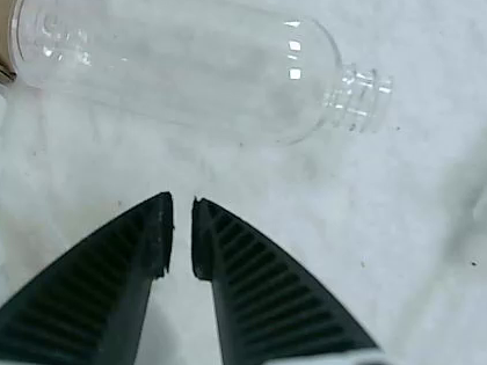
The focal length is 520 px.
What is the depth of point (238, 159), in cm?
17.5
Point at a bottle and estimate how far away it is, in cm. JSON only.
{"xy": [99, 35], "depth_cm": 19.1}
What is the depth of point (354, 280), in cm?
16.1
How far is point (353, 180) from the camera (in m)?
0.172
